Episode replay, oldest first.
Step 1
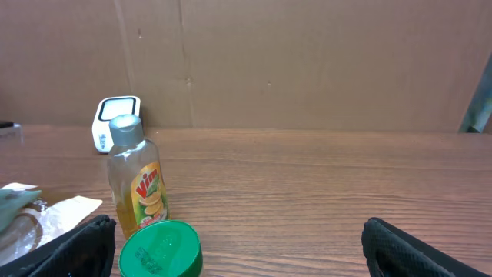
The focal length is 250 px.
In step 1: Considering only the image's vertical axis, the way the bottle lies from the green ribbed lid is up.
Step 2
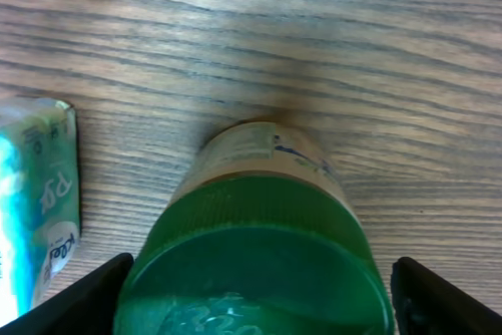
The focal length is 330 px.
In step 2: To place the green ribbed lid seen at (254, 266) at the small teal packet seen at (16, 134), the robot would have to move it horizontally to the left in the image.
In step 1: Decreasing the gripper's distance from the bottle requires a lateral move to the left.
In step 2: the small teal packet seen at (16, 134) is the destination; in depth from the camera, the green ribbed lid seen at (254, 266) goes farther
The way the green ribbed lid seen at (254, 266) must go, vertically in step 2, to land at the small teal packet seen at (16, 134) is up.
